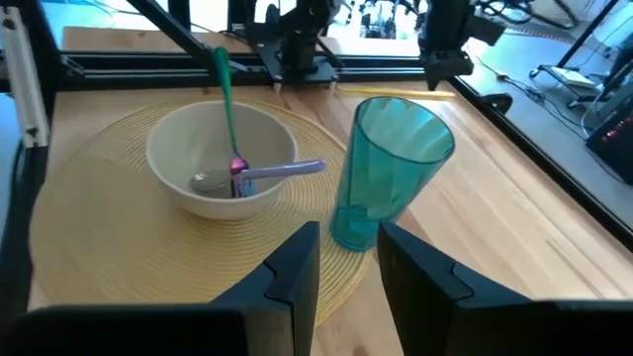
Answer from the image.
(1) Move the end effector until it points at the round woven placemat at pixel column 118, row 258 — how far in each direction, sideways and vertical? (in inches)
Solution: 8.0 inches to the left and 4.7 inches down
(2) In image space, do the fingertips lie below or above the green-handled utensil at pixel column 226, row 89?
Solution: below
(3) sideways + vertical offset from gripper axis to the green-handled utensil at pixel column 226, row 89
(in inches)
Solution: 4.8 inches to the left and 0.9 inches up
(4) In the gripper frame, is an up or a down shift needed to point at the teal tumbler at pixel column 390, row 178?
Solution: down
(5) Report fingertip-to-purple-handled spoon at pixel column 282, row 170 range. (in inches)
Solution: 8.3 inches
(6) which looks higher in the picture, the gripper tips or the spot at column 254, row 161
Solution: the spot at column 254, row 161
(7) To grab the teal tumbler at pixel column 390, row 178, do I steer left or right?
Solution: right
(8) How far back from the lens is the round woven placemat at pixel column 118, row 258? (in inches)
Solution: 11.8 inches
